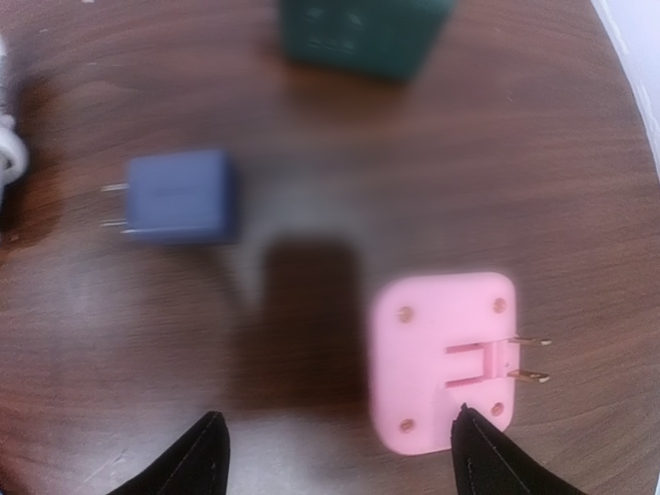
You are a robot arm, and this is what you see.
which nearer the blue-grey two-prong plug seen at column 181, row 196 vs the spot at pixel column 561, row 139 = the blue-grey two-prong plug seen at column 181, row 196
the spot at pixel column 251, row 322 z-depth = 124 mm
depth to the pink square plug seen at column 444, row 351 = 113 mm
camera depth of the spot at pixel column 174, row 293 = 122 mm
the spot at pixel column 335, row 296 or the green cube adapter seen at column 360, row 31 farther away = the spot at pixel column 335, row 296
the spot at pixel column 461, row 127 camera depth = 139 mm
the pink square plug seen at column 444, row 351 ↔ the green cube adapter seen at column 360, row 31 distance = 114 mm
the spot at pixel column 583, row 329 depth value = 135 mm
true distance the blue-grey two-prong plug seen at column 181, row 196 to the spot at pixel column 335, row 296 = 64 mm
